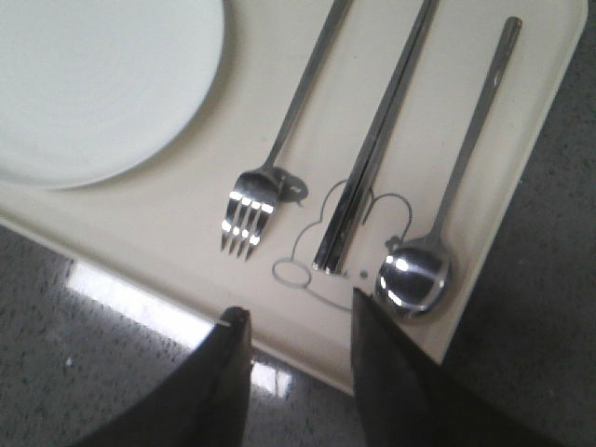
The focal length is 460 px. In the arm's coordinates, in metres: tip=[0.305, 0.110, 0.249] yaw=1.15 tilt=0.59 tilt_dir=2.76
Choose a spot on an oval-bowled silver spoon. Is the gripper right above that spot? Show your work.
Oval-bowled silver spoon: pixel (414, 274)
Where the gripper would land: (311, 328)
Error right in the picture: about 0.054 m
Error up in the picture: about 0.027 m
Picture right, in the arm's axes = (cos(yaw), sin(yaw)) = (cos(1.15), sin(1.15)) = (0.408, 0.913)
Picture up, in the arm's axes = (-sin(yaw), cos(yaw)) = (-0.913, 0.408)
Move = error right * picture right + error up * picture up = 0.054 * (0.408, 0.913) + 0.027 * (-0.913, 0.408) = (-0.003, 0.060) m
Target = tip + move = (0.305, 0.110) + (-0.003, 0.060) = (0.302, 0.170) m
Length of the move = sqrt((-0.003)^2 + 0.060^2) = 0.060 m
Lined up (within 0.02 m)? 0.060 >= 0.02, so no
